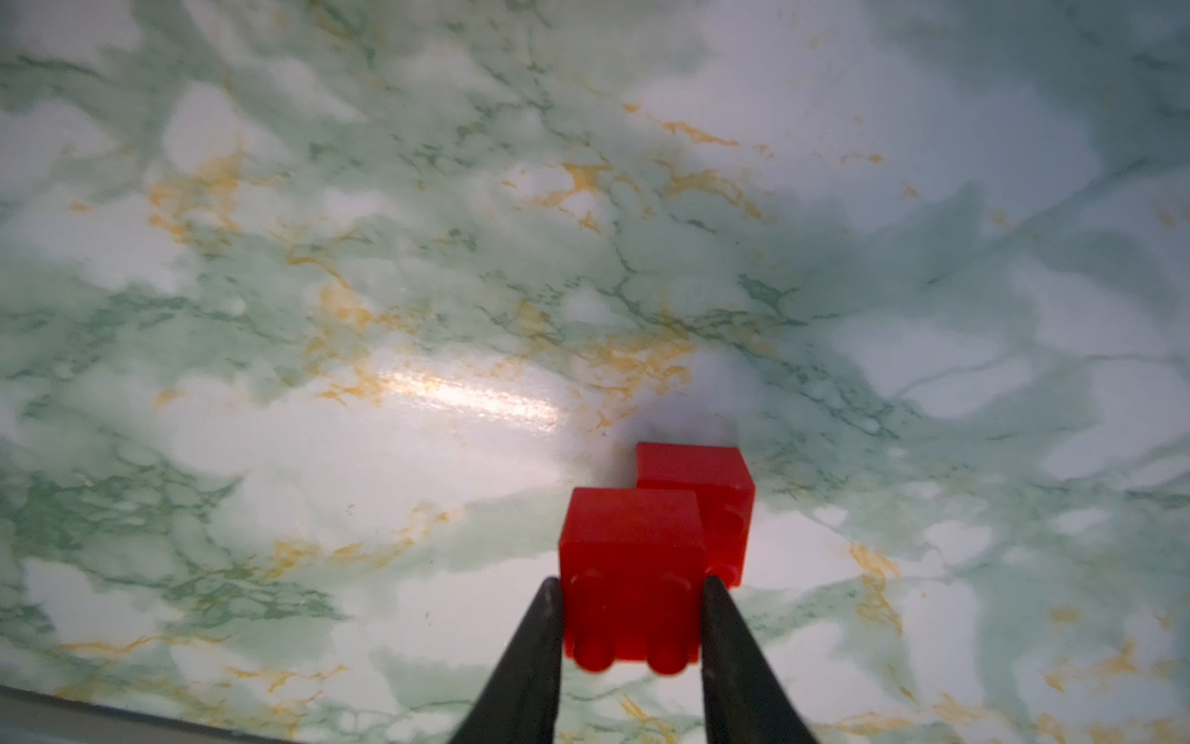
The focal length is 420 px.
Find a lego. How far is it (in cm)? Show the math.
Position in the image: (630, 544)
Edges: (561, 579), (702, 582)
Span in the image = √((702 - 561)² + (582 - 579)²) = 141 px
Physical span ≈ 2.9 cm
Distance from the camera = focal length × physical span / span in the image = 420 × 2.9 / 141 = 8.6 cm
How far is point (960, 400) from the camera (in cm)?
12.2
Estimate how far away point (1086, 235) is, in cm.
10.9
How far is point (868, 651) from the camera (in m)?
0.149
